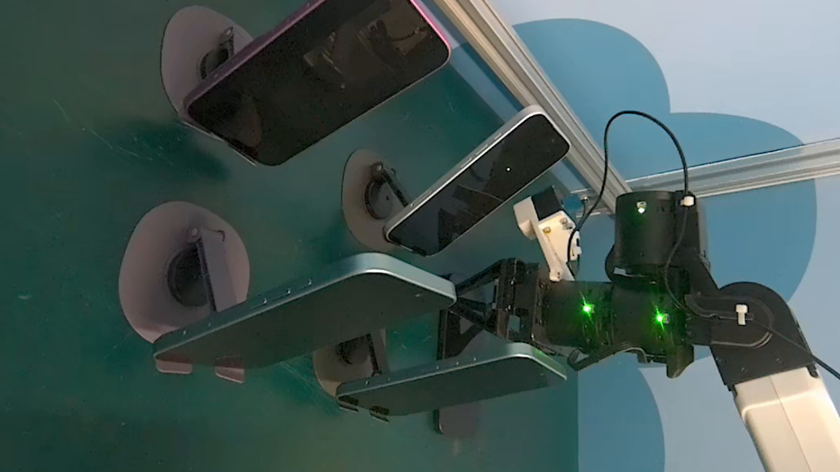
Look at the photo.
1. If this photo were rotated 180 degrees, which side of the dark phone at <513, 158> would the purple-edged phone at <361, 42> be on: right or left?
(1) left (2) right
(2)
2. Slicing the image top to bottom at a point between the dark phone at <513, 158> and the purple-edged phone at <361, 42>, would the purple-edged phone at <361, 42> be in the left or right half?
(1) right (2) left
(2)
